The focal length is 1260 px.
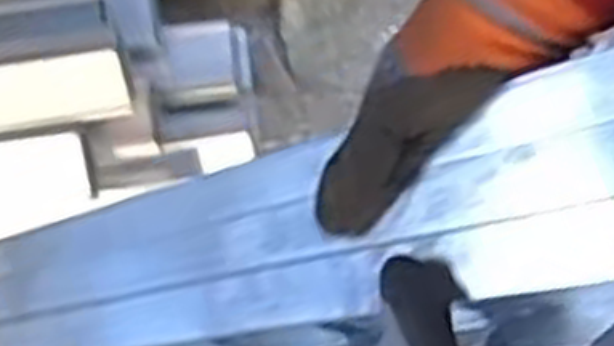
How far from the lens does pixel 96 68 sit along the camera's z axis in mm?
1168

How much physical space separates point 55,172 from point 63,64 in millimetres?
109

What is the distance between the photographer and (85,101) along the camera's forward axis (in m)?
1.188

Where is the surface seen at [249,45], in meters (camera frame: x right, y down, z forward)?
(-0.063, -0.140, 1.383)

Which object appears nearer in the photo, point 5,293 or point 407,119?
point 407,119

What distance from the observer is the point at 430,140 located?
535mm

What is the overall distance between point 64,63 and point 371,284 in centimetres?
68.2

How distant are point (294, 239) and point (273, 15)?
0.870m

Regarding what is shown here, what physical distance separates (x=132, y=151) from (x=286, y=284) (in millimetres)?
677

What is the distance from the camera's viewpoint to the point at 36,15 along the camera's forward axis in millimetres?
1228

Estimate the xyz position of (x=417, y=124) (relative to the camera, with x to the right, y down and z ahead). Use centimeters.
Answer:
(4.7, -2.1, 53.5)

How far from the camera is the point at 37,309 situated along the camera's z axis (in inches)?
30.93

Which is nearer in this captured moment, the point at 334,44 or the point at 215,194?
the point at 215,194

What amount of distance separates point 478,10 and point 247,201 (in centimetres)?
18.2

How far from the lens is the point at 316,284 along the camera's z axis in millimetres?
580

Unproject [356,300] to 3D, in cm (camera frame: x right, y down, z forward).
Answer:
(2.2, 5.6, 55.3)

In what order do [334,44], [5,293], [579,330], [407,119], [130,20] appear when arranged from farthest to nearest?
1. [334,44]
2. [130,20]
3. [5,293]
4. [407,119]
5. [579,330]

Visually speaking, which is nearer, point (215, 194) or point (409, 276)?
point (409, 276)

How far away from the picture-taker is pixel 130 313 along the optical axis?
70.1 cm

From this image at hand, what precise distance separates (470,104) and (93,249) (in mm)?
303

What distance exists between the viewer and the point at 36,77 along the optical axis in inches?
45.89

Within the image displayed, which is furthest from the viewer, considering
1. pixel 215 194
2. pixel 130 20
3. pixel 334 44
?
pixel 334 44

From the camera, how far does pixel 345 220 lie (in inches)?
21.97
